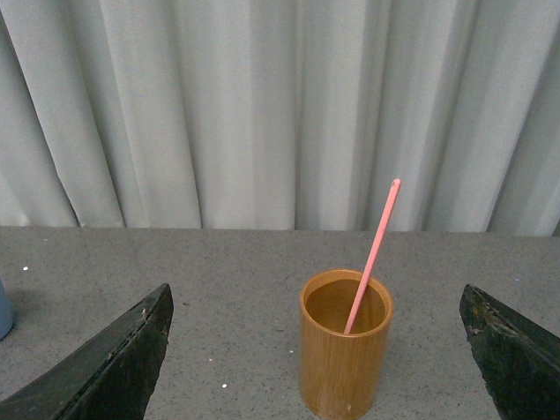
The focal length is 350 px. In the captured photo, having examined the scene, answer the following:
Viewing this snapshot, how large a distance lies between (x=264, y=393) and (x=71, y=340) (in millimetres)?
249

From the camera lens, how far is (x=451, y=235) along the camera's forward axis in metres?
0.62

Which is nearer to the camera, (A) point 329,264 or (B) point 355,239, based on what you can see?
(A) point 329,264

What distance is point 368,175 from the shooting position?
62.6 cm

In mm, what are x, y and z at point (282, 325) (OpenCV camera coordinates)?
(3, 146, 444)

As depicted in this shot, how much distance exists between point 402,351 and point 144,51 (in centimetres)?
51.3

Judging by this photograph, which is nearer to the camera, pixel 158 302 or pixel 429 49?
pixel 158 302

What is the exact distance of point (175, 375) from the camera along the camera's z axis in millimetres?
384

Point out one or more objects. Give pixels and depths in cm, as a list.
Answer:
- slim pink chopstick [370, 256]: 30.3 cm
- upright orange-brown cylindrical holder [344, 370]: 29.4 cm

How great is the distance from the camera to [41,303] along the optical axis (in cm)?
47.8

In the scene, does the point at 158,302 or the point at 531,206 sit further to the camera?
the point at 531,206

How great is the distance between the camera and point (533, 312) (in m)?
0.46

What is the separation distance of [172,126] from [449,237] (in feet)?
1.65

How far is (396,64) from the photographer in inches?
21.08

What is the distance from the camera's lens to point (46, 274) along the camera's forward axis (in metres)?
0.53

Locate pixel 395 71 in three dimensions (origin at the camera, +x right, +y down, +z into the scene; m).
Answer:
(0.178, -0.214, 0.540)

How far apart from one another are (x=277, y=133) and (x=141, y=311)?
48.9 centimetres

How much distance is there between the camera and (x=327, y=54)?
510 millimetres
